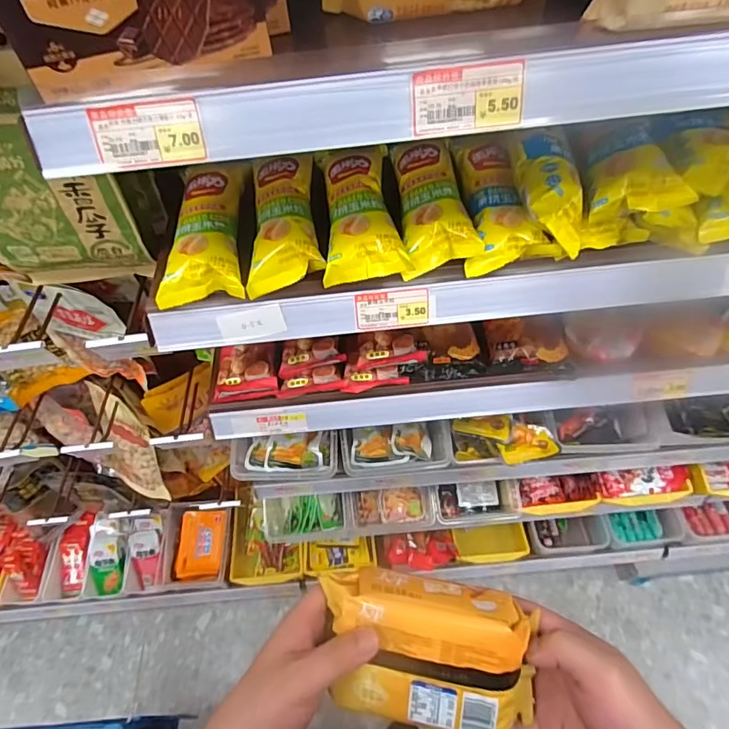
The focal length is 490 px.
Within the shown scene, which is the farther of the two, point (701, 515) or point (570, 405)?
point (701, 515)

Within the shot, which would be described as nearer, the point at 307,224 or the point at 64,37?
the point at 64,37

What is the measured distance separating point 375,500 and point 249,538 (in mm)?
458

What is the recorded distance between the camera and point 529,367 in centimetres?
61.8

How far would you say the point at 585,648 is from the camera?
1.091 ft

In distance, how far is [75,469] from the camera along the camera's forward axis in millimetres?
1105

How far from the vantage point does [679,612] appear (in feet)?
4.441

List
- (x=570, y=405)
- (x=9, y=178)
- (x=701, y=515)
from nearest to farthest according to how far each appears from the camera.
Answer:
(x=9, y=178), (x=570, y=405), (x=701, y=515)

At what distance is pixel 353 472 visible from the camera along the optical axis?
0.758 m

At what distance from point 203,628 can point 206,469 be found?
0.659 m

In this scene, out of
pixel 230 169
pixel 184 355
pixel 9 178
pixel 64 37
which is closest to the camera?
pixel 64 37

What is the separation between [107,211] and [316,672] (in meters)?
0.428

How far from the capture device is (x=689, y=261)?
18.47 inches

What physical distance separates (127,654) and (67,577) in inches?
11.50

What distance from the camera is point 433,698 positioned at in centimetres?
35.4

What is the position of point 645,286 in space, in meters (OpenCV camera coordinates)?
(0.271, -0.078, 0.485)

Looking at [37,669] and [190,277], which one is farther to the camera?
[37,669]

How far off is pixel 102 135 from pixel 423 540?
1.060 m

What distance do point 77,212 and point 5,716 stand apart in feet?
4.896

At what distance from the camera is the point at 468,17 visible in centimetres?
34.8

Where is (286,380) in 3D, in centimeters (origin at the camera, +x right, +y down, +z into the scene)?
(-9.7, 1.7, 61.1)

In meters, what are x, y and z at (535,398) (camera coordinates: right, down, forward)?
(0.228, 0.041, 0.677)

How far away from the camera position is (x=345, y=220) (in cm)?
44.7
